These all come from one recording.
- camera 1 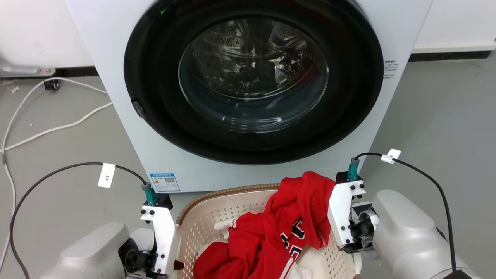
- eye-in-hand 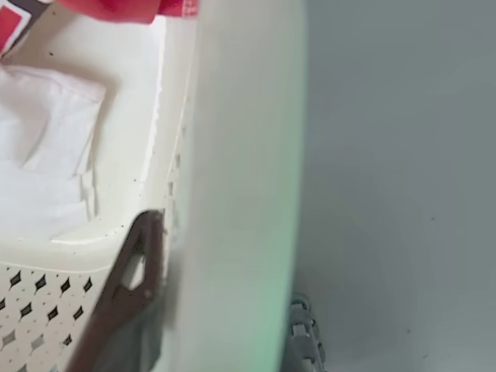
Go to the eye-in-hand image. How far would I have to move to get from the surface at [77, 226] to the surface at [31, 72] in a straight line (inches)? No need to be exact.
~3 inches
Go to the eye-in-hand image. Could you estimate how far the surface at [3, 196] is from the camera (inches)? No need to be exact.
~9 inches
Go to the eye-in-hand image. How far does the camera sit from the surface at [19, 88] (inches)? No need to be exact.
~8 inches
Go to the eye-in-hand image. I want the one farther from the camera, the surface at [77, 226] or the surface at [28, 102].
The surface at [77, 226]
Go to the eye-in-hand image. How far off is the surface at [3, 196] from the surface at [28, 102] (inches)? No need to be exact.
~2 inches
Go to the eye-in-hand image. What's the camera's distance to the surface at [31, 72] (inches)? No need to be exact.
~8 inches
